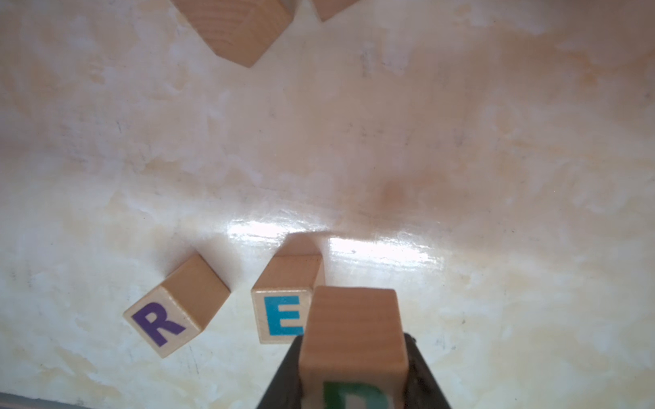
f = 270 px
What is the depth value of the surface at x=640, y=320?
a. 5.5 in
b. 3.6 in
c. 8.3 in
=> a. 5.5 in
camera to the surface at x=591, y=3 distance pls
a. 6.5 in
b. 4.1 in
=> b. 4.1 in
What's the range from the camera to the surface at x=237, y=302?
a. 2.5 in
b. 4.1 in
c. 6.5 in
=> c. 6.5 in
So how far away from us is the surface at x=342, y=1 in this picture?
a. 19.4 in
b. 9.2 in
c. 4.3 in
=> c. 4.3 in
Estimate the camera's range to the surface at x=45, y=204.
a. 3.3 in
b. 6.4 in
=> b. 6.4 in
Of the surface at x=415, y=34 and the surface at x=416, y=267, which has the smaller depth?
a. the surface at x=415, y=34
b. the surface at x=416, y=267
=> a. the surface at x=415, y=34
